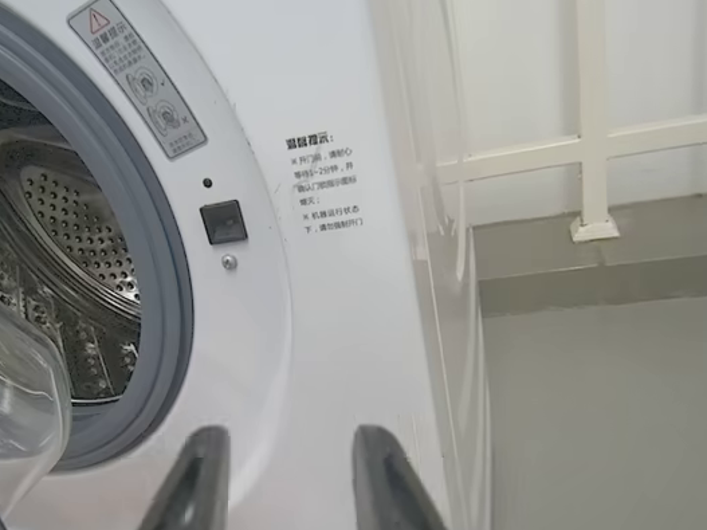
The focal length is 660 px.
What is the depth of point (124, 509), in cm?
47.4
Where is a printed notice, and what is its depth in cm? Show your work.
Pixel: (101, 26)
Edge pixels: (86, 5), (192, 149)
Span in the image = sqrt((192 - 86)^2 + (149 - 5)^2) = 179 px
Actual span: about 8.0 cm
Distance = focal length * actual span / span in the image = 660 * 8.0 / 179 = 29.5 cm
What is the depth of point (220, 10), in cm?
26.9
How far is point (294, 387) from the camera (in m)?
0.35
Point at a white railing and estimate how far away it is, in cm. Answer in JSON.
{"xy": [601, 142], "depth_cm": 95.8}
